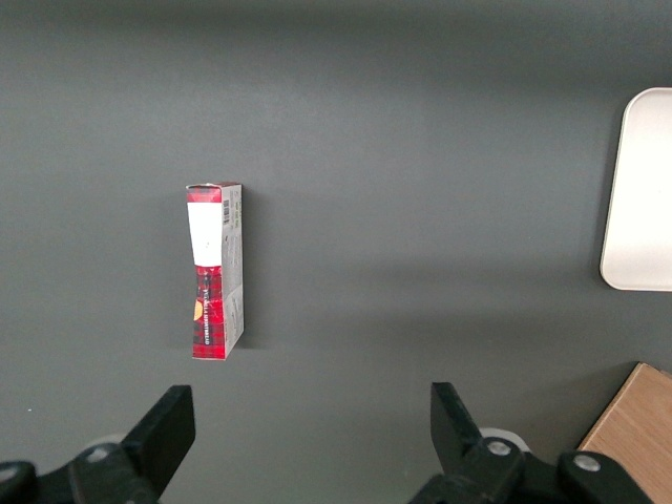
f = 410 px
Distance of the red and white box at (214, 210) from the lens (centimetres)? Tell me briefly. 42.6cm.
